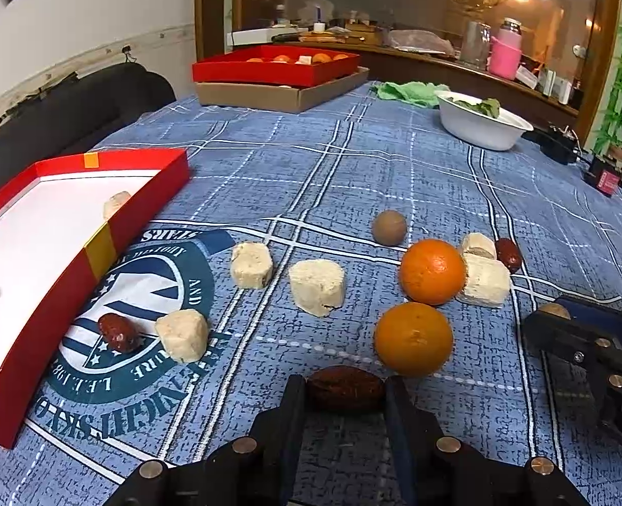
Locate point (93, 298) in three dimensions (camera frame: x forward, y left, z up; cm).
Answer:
(15.9, 13.6, -2.2)

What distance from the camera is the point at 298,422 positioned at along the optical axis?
0.295 feet

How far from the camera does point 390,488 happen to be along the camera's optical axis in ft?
0.290

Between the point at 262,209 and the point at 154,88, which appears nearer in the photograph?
the point at 262,209

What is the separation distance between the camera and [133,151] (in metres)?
0.266

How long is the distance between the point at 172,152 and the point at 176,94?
1.404m

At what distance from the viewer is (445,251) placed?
5.79 inches

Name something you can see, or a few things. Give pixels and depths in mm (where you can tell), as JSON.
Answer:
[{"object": "dark red date", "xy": [344, 388], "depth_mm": 107}, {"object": "cardboard box", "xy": [281, 96], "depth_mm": 417}, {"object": "green cloth", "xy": [408, 92], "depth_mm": 517}, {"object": "white bowl", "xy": [481, 121], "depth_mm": 332}, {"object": "red tray", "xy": [56, 295]}, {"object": "pale block", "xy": [117, 202], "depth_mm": 196}]

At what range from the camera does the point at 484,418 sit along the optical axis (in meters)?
0.107

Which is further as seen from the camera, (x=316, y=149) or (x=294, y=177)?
(x=316, y=149)

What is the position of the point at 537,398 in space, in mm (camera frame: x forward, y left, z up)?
(111, -110, -66)

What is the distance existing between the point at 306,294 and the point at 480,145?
355 mm

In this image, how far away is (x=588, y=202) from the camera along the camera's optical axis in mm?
290

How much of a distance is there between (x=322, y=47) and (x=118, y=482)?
3.477 ft

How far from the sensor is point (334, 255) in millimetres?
189

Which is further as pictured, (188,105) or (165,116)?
(188,105)

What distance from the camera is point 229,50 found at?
4.042ft

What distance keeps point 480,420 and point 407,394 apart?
48mm
